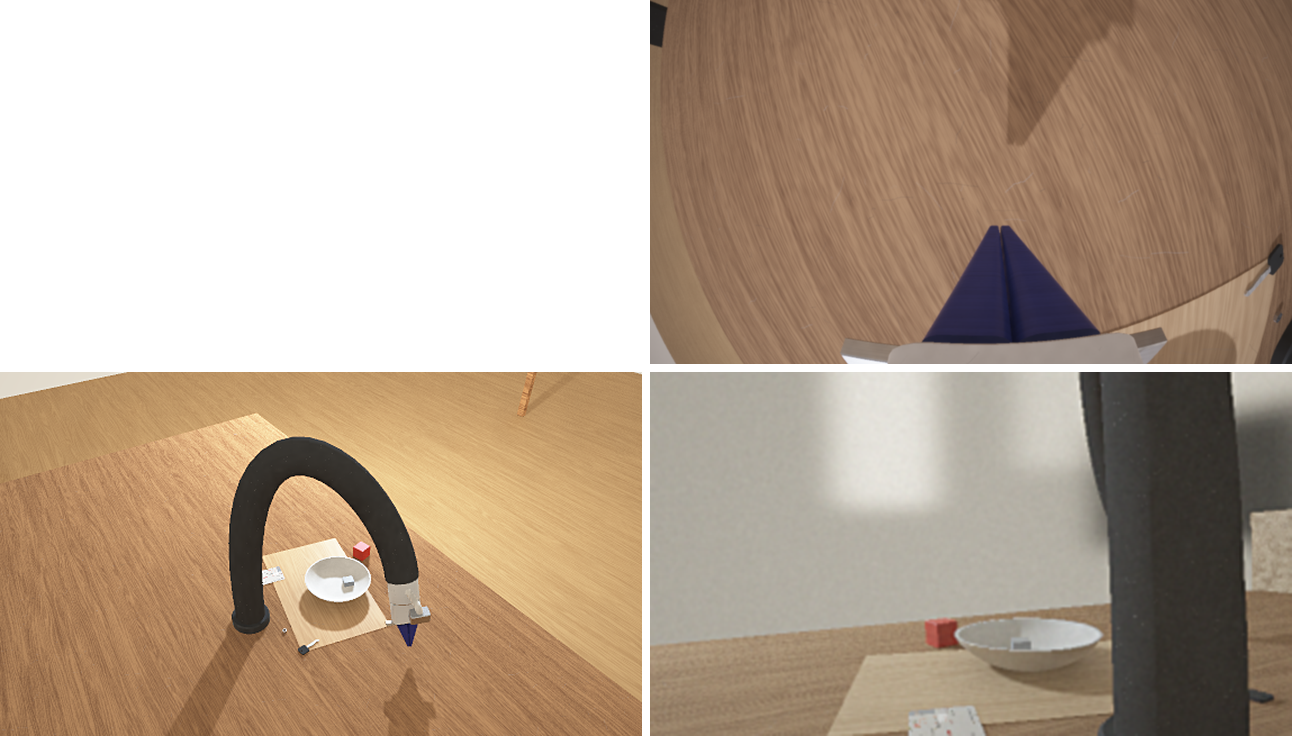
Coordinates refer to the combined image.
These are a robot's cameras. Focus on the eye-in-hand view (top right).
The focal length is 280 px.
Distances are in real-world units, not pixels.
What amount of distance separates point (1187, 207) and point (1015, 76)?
0.416 ft

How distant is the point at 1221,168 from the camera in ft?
0.41

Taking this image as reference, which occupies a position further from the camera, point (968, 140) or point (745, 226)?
point (745, 226)

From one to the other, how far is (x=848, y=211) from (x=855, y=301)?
59mm

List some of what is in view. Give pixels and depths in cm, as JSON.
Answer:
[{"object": "key", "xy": [1269, 268], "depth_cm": 11.9}]

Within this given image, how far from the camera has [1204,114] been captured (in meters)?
0.12

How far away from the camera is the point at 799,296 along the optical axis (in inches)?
6.26

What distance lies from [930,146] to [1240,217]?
209 mm

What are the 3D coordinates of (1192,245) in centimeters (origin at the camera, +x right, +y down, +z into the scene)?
(13.7, 3.9, 13.1)

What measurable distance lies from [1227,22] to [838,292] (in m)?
0.33

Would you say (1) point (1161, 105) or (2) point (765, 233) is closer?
(1) point (1161, 105)

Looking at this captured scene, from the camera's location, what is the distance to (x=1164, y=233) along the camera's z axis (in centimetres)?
13.3

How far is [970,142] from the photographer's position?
141 mm

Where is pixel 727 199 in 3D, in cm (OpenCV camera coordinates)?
(-19.4, 1.3, 16.2)

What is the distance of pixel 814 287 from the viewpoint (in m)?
0.16

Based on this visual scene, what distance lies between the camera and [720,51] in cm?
15.8

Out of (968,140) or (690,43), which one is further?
(690,43)

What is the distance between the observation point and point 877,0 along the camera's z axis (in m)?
0.14
